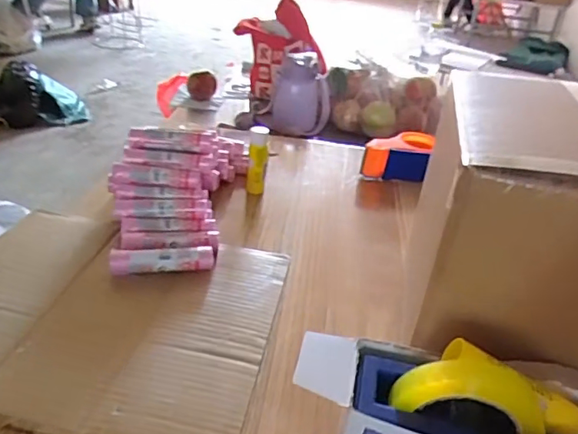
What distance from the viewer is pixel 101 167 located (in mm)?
2001

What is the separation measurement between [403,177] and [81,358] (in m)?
0.610

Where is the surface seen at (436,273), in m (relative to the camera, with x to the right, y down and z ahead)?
(0.122, 0.047, 0.435)

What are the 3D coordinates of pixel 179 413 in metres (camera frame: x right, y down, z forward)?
(-0.098, 0.175, 0.470)

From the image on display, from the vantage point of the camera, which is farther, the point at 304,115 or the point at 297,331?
the point at 304,115

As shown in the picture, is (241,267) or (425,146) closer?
(241,267)

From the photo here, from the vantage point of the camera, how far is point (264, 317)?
596 mm

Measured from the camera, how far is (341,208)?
864mm

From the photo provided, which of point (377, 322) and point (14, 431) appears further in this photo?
point (377, 322)

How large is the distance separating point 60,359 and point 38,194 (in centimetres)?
150.1

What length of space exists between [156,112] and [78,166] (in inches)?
30.97

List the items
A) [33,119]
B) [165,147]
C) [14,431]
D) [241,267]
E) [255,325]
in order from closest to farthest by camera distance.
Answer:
[14,431], [255,325], [241,267], [165,147], [33,119]

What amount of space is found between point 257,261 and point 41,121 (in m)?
2.101

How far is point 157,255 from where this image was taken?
2.060 ft

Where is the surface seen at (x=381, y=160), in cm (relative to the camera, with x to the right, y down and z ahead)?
(15.9, -9.7, 90.2)

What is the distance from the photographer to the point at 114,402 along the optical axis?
473 mm

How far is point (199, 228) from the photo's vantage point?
69.0 cm

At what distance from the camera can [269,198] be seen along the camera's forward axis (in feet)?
2.741

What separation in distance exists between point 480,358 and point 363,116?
2.976 feet

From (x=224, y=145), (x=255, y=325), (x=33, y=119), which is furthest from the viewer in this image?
(x=33, y=119)

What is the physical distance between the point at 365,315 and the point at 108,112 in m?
2.227

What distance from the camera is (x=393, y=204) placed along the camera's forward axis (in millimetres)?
883

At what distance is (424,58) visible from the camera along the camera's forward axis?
4.755 feet
